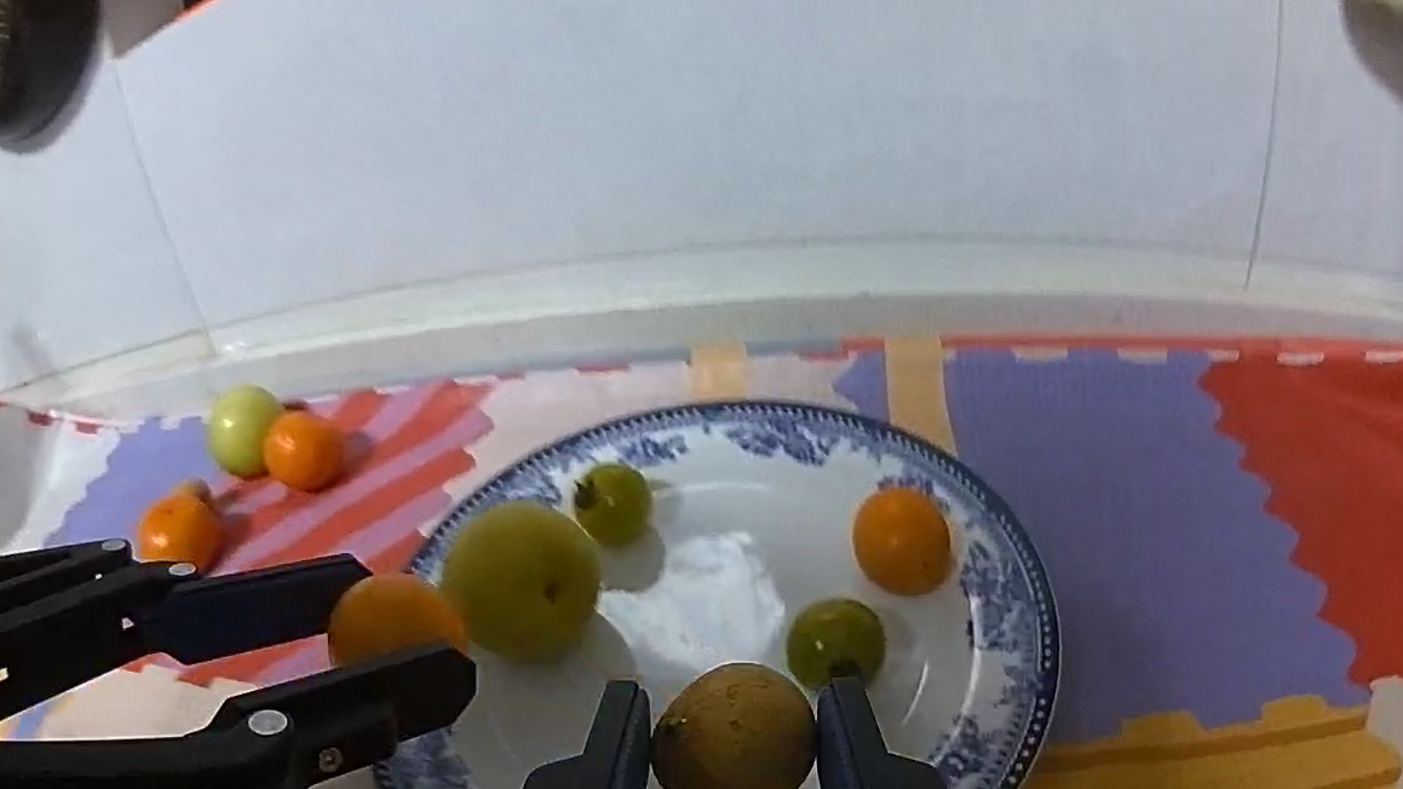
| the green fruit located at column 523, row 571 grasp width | 49 mm |
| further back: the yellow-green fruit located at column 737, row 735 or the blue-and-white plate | the blue-and-white plate |
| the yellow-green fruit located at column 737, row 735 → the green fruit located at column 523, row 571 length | 116 mm |
